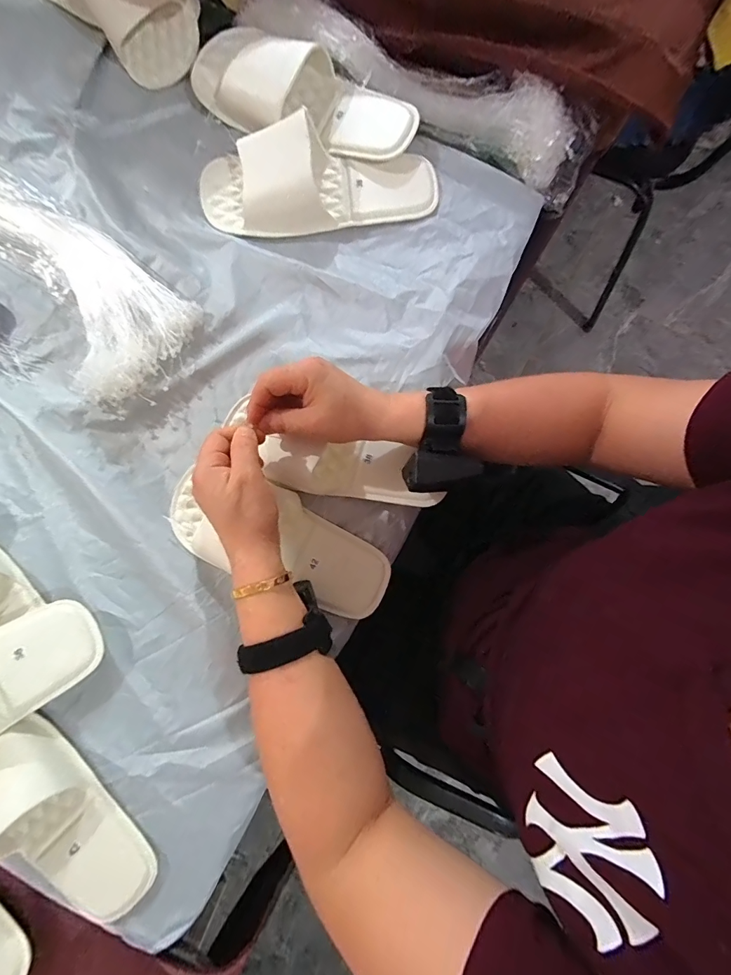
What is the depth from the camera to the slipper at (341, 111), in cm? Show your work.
Edge pixels: (192, 67), (420, 121)
Physical span parallel to the image plane ≈ 27.4 cm
Apparent span = √((420 − 192)² + (121 − 67)²) = 234 px
Focal length ≈ 410 px
Distance = focal length × physical span ÷ apparent span = 410 × 27.4 ÷ 234 = 48.0 cm
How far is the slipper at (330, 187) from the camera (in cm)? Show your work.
Edge pixels: (200, 201), (434, 167)
Physical span parallel to the image plane ≈ 26.6 cm
Apparent span = √((434 − 200)² + (201 − 167)²) = 236 px
Distance = focal length × physical span ÷ apparent span = 410 × 26.6 ÷ 236 = 46.2 cm
